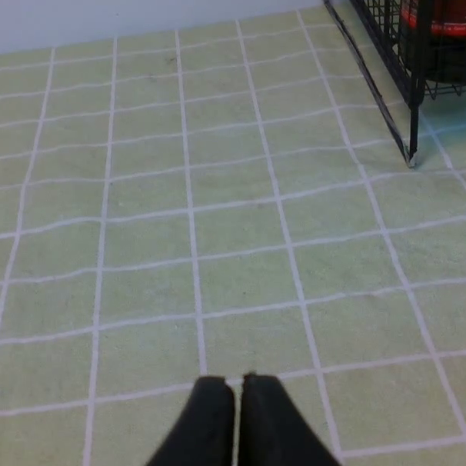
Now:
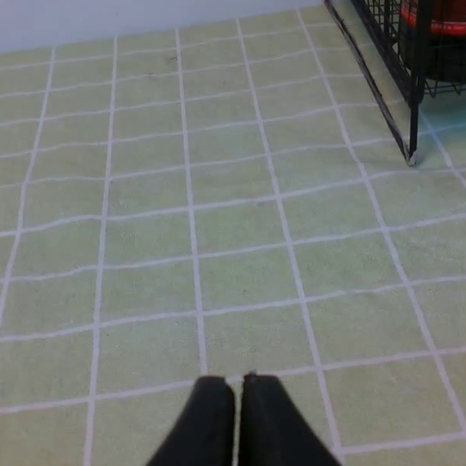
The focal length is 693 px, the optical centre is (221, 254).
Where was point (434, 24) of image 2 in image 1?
[434, 25]
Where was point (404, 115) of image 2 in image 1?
[404, 117]
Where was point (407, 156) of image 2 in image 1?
[408, 158]
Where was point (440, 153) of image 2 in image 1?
[440, 154]
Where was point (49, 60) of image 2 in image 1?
[49, 61]
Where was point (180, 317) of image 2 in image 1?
[179, 320]
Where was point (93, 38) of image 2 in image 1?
[93, 39]
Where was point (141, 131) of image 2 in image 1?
[140, 132]
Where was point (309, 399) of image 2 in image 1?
[309, 402]
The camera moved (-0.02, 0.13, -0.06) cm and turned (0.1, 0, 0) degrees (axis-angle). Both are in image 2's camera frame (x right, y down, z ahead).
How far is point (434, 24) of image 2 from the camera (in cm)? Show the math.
Match in image 1: (434, 25)
Lens distortion: small
Corrected for the turn = (434, 25) rotated by (-0.1, 0, 0) degrees = (434, 26)
Disparity in y = 26 − 24 = 2 px, too small to triangulate
Estimated depth ≈ 34.0 cm
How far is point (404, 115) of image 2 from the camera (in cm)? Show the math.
Match in image 1: (404, 117)
Lens distortion: small
Corrected for the turn = (404, 117) rotated by (-0.1, 0, 0) degrees = (404, 118)
Disparity in y = 118 − 115 = 3 px, too small to triangulate
Estimated depth ≈ 42.5 cm
